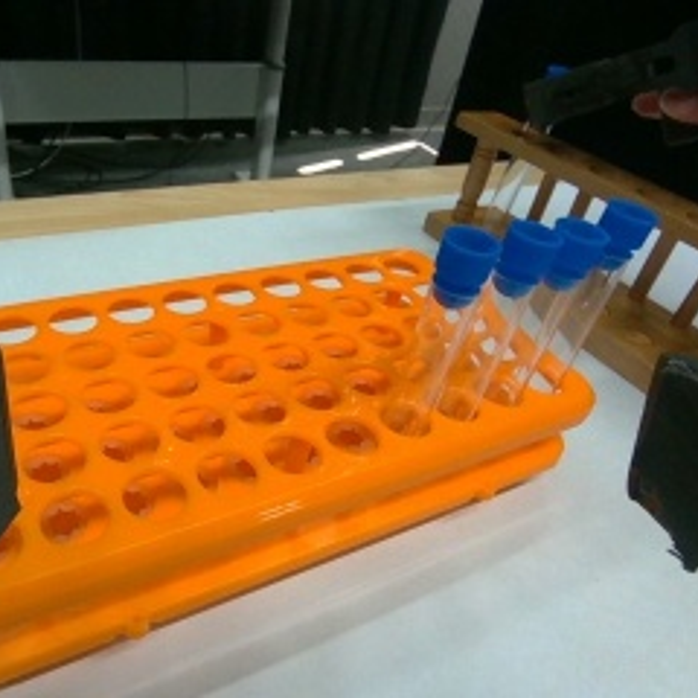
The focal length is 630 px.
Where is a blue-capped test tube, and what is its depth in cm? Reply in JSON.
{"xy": [533, 239], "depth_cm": 18.8}
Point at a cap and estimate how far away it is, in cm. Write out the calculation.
Pixel: (469, 251)
Edge pixels: (442, 303), (479, 230)
Span in pixels = sqrt((479 - 442)^2 + (303 - 230)^2) = 82 px
Physical span: about 2.3 cm
Depth = focal length * physical span / span in pixels = 630 * 2.3 / 82 = 17.7 cm
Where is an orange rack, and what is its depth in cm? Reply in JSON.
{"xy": [216, 469], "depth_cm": 19.4}
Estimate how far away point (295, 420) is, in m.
0.209
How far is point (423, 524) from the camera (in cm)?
24.3
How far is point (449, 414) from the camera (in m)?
0.224
